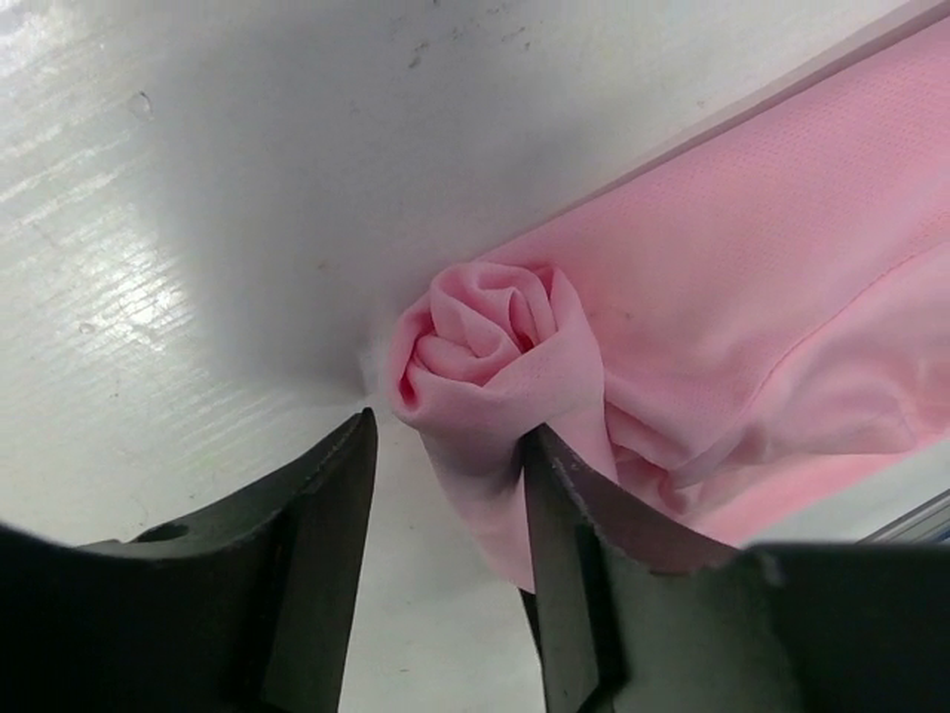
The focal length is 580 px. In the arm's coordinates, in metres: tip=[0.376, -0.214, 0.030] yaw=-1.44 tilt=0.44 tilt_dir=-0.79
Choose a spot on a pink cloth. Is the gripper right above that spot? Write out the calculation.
Pink cloth: pixel (728, 327)
Where the gripper would land: (449, 429)
Offset right in the image ≈ 0.090 m
Offset up in the image ≈ 0.007 m
Image right, in the arm's axes = (cos(yaw), sin(yaw)) = (cos(-1.44), sin(-1.44)) = (0.130, -0.991)
Image up, in the arm's axes = (-sin(yaw), cos(yaw)) = (0.991, 0.130)
Move = offset right * image right + offset up * image up = 0.090 * (0.130, -0.991) + 0.007 * (0.991, 0.130) = (0.019, -0.088) m
New position = tip + move = (0.376, -0.214) + (0.019, -0.088) = (0.395, -0.302) m
Length of the move = sqrt(0.019^2 + (-0.088)^2) = 0.090 m
Lined up (within 0.02 m)? 0.090 >= 0.02, so no
